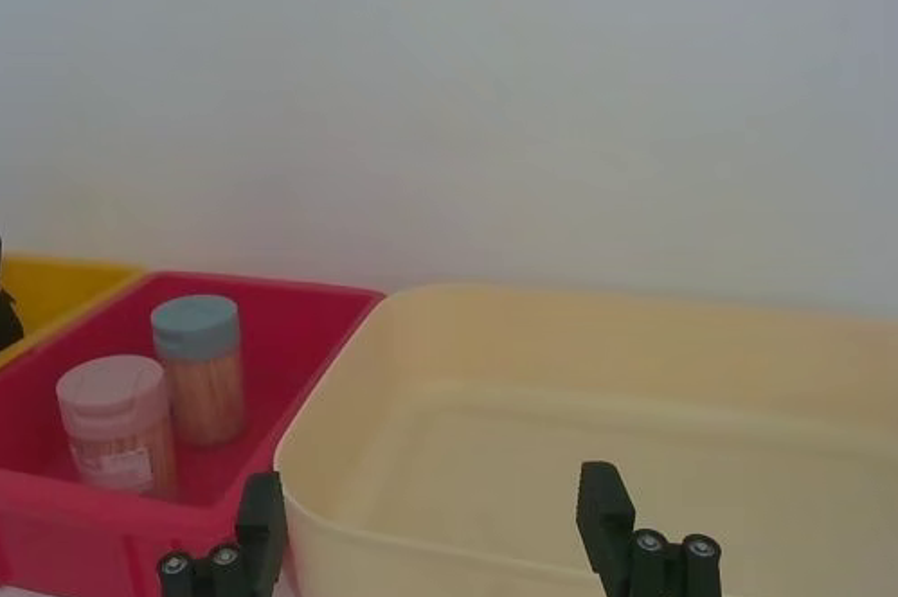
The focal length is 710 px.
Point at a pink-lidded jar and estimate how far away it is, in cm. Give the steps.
Location: (116, 396)
Opposite edges: (68, 434), (170, 423)
Size in pixels = √((170 - 68)² + (434 - 423)²) = 103 px
Actual size ≈ 4.6 cm
Depth = focal length · actual size / size in pixels = 710 · 4.6 / 103 = 31.7 cm
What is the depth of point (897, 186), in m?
0.434
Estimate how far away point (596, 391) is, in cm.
47.5
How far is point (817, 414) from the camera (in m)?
0.446
